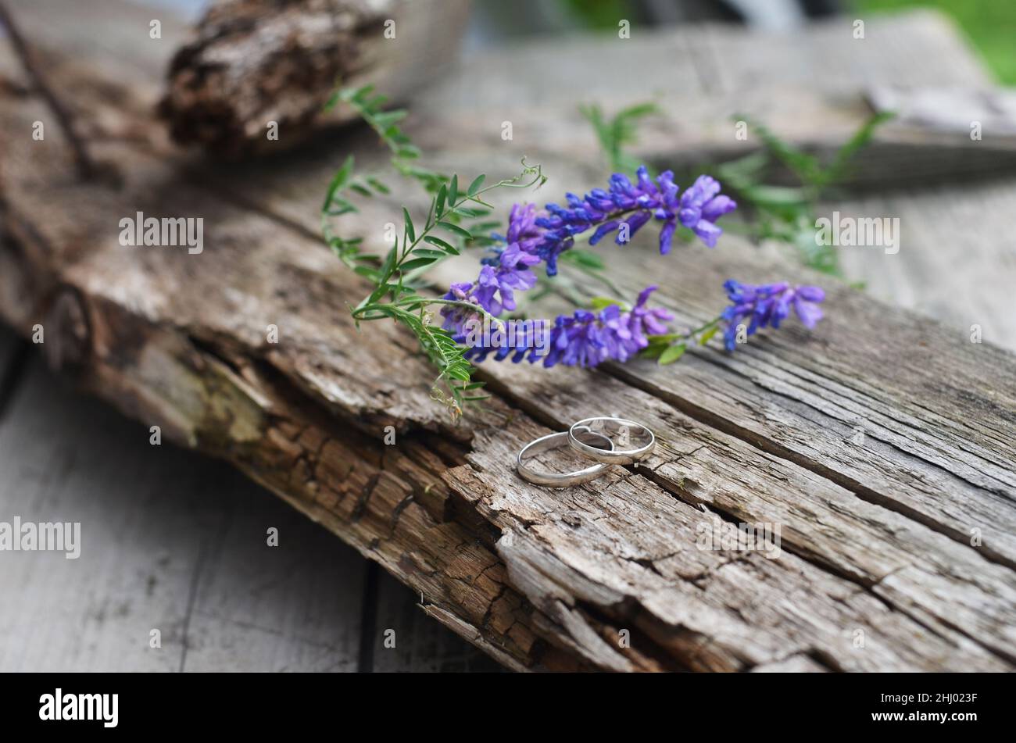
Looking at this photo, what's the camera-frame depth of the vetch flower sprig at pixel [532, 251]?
29.9 centimeters
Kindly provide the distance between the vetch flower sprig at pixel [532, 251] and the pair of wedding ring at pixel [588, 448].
4.4 centimeters
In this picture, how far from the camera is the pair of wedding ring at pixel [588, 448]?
28.8 centimeters
